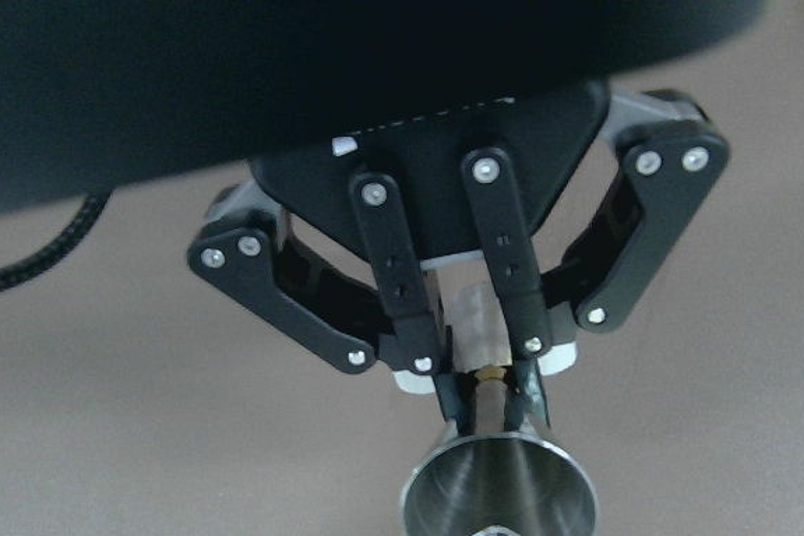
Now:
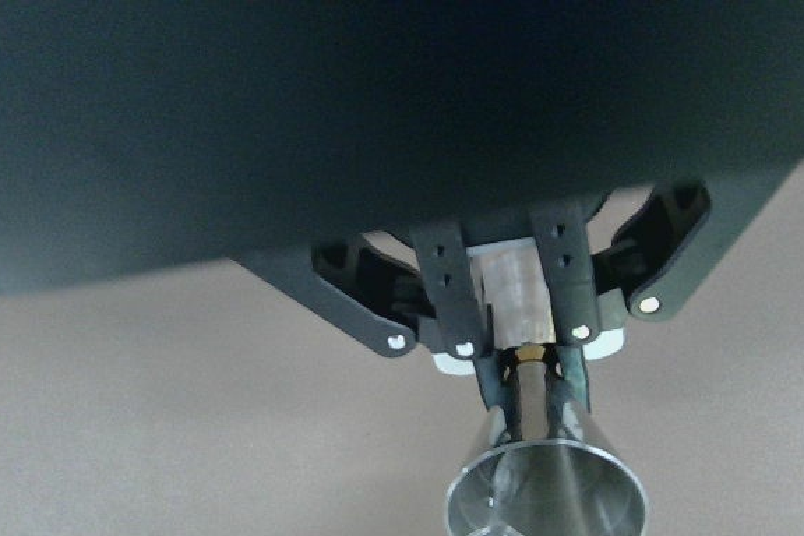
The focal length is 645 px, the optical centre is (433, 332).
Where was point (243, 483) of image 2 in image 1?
[211, 533]
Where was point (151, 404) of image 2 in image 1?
[119, 452]
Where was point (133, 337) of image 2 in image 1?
[102, 385]
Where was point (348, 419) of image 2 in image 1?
[318, 465]
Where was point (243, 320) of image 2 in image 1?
[214, 366]
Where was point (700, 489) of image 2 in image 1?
[673, 530]
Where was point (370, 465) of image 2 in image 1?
[341, 512]
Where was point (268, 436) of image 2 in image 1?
[237, 484]
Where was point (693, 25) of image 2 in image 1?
out of view
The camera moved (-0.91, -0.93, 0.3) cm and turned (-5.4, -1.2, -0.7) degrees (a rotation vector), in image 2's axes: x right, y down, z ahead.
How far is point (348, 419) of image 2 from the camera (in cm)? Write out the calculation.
Same point in image 1: (318, 465)
Lens distortion: small
Without the rotation = (318, 465) rotated by (5.4, 1.2, 0.7) degrees = (332, 401)
Shift in y = 401 - 419 = -18 px
Pixels from centre = 401 - 332 = 69 px
Depth = (focal length * move down - pixels from centre * move ahead) / shift = (645 * (-0.93) - 69 * 0.3) / (-18) = (-599.85 - 20.7) / (-18) = -620.55 / (-18) = 34.5 cm
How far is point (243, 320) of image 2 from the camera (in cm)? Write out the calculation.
Same point in image 1: (214, 366)
Lens distortion: small
Without the rotation = (214, 366) rotated by (5.4, 1.2, 0.7) degrees = (229, 303)
Shift in y = 303 - 320 = -17 px
Pixels from centre = 303 - 332 = -29 px
Depth = (focal length * move down - pixels from centre * move ahead) / shift = (645 * (-0.93) - (-29) * 0.3) / (-17) = (-599.85 - (-8.7)) / (-17) = -591.15 / (-17) = 34.8 cm
